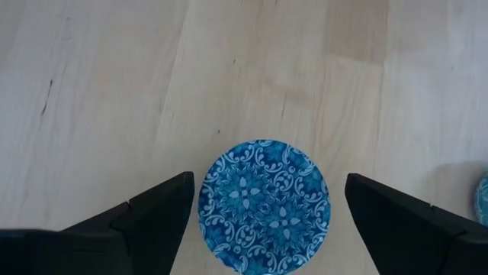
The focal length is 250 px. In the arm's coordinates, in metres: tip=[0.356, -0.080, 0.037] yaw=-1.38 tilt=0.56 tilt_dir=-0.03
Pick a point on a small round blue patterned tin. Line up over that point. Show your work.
Small round blue patterned tin: at (264, 199)
Where the gripper would land: (267, 183)
Error right in the image: about 0.000 m
Error up in the image: about -0.007 m
Image right, in the arm's axes = (cos(yaw), sin(yaw)) = (cos(-1.38), sin(-1.38)) = (0.190, -0.982)
Image up, in the arm's axes = (-sin(yaw), cos(yaw)) = (0.982, 0.190)
Move = error right * image right + error up * image up = 0.000 * (0.190, -0.982) + (-0.007) * (0.982, 0.190) = (-0.007, -0.001) m
New position = tip + move = (0.356, -0.080) + (-0.007, -0.001) = (0.349, -0.081) m
Length of the move = sqrt((-0.007)^2 + (-0.001)^2) = 0.007 m
Lined up already (within 0.02 m)? 0.007 < 0.02, so yes
